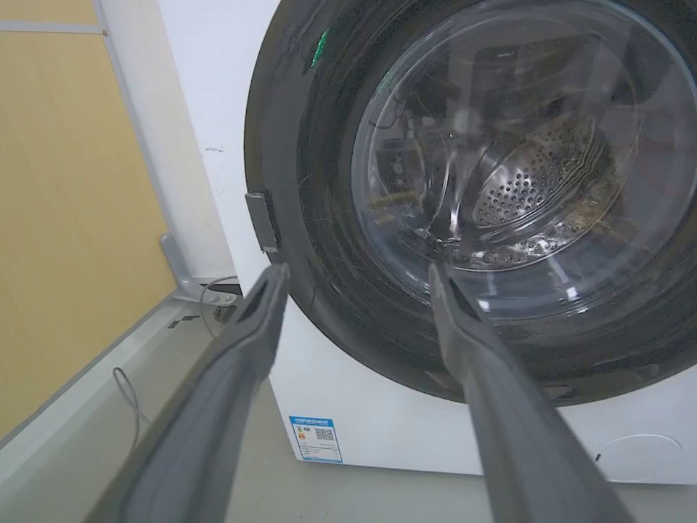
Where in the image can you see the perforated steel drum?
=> (530,185)
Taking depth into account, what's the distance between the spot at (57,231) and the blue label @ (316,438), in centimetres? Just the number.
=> 69.3
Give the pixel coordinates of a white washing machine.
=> (370,436)
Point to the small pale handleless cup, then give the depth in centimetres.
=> not in view
